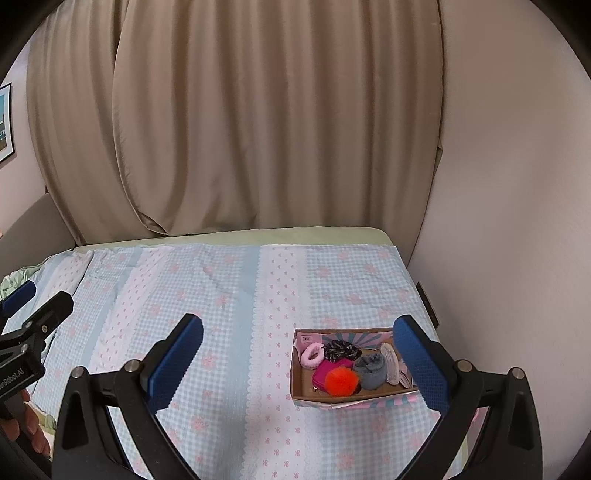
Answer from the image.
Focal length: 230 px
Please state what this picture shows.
The picture shows a gripper held over a bed on which rests an open box of small, soft-looking items in various colours.
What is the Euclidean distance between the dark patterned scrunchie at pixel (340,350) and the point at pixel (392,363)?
134 millimetres
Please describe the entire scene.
A bed covered with a pale blue, white and pink patterned sheet stands in front of a large beige curtain, with a plain light wall to the right. An open cardboard box holding small pink, black, orange and grey items rests on the bed. Black gripper parts with dark blue pads extend into view from the lower part of the image, and part of a hand is visible at the lower left.
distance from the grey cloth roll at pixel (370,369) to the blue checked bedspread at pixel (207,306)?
529 millimetres
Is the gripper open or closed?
It is open.
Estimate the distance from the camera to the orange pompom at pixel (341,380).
422 millimetres
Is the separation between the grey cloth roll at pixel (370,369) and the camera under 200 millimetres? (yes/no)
No
